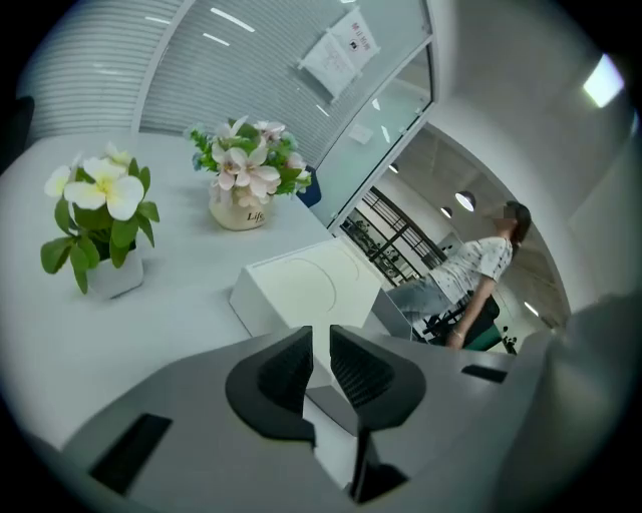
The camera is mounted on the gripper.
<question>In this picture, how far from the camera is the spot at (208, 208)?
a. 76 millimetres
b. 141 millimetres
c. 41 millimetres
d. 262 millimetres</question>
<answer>d</answer>
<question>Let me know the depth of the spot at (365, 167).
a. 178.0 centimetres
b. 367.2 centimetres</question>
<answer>a</answer>
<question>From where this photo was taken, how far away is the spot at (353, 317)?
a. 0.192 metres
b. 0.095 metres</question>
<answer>a</answer>
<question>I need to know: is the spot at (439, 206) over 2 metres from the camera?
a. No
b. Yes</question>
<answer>b</answer>
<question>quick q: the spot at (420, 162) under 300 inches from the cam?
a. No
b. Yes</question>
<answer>b</answer>
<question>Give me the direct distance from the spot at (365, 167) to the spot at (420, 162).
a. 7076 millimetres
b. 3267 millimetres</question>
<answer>b</answer>
